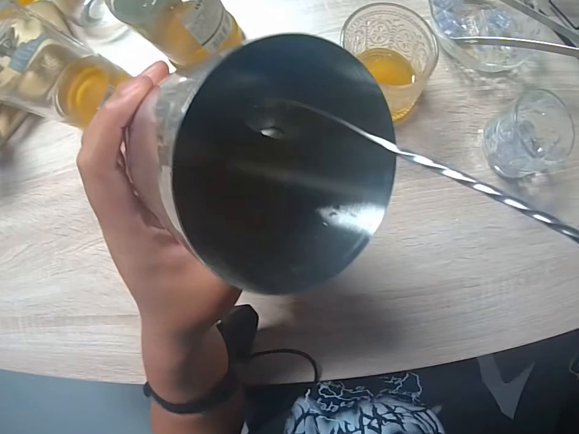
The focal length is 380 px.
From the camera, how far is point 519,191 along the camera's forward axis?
34.0cm

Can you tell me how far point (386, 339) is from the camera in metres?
0.353

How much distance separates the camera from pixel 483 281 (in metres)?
0.341

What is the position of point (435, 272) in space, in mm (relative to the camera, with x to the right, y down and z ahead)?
(145, 53, 348)

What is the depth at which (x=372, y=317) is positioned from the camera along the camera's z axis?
35.6cm

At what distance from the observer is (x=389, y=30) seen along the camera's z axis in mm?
305

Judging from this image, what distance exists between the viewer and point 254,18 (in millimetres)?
384

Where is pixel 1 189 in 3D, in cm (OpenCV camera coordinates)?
(-41.7, -4.3, 43.1)

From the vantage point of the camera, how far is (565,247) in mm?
328

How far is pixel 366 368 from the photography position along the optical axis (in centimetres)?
35.5

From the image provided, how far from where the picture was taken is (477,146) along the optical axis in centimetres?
34.7

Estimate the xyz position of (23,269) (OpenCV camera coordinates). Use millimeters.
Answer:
(-360, 73, 416)
